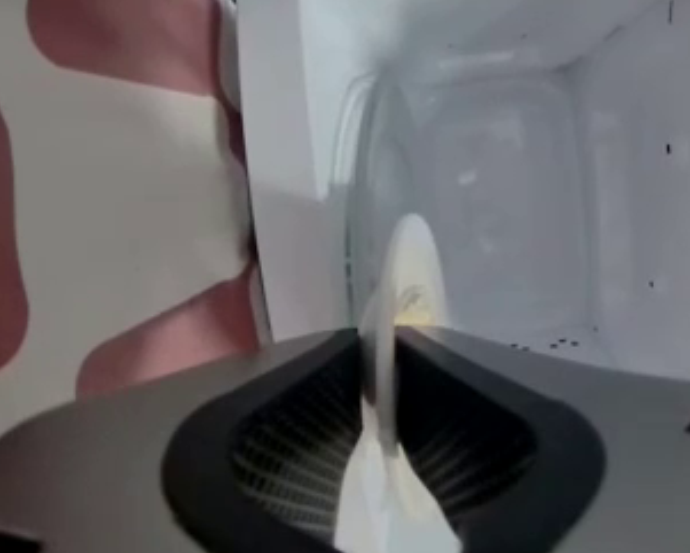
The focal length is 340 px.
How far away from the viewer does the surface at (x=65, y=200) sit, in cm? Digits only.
7.4
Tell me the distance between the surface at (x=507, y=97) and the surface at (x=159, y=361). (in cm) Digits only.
34.8
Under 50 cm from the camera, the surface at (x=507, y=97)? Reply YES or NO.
YES
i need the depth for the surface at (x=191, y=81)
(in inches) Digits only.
4.1
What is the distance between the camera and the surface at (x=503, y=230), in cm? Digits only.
33.9
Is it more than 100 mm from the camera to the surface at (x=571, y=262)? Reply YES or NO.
YES
